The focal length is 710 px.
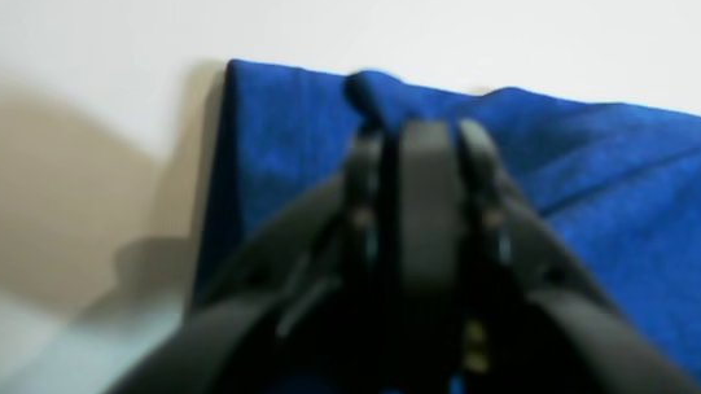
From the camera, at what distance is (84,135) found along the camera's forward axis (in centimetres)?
18.3

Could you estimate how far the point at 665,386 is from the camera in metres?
0.07

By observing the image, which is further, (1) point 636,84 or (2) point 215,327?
(1) point 636,84

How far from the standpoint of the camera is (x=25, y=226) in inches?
6.98

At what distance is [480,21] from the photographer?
20.7 centimetres

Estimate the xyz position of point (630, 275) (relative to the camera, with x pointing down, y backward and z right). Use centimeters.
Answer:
(2.2, -18.9, 7.8)

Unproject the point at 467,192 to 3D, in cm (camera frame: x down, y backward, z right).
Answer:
(-0.1, -10.3, 1.7)

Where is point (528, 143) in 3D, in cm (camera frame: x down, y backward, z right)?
(-1.5, -20.0, 5.2)

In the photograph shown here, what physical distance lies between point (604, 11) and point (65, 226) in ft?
0.55

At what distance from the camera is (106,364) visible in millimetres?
176

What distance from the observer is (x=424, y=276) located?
3.68 inches

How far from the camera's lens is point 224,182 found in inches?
7.35

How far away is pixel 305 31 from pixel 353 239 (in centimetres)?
11.5

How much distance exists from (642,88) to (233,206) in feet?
0.42

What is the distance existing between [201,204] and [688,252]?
0.14 meters

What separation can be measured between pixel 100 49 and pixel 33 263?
0.06m

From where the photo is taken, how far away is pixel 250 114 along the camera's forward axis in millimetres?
189

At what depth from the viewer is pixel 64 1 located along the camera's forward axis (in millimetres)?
187

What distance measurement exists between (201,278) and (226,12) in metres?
0.07

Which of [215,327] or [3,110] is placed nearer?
[215,327]
